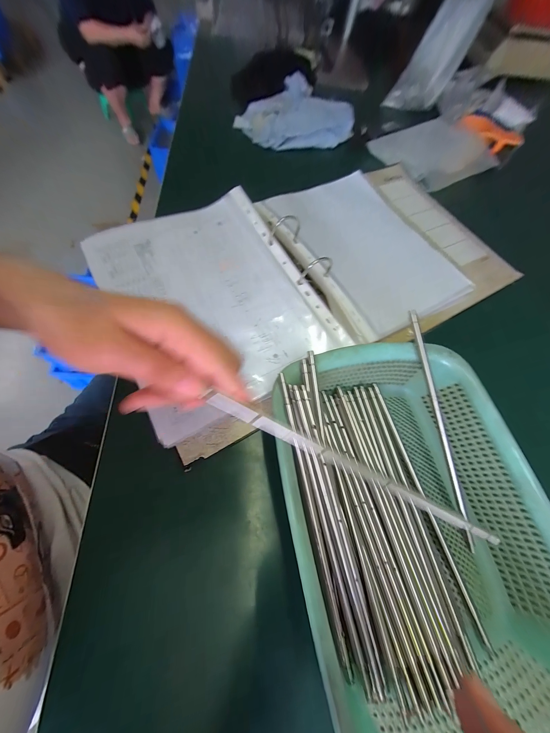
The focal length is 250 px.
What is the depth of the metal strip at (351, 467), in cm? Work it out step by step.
Opposite edges: (208, 395), (498, 540)
Actual span ≈ 21.5 cm
Span in the image = √((498 - 208)² + (540 - 395)²) = 324 px
Depth = focal length × actual span / span in the image = 250 × 21.5 / 324 = 16.6 cm
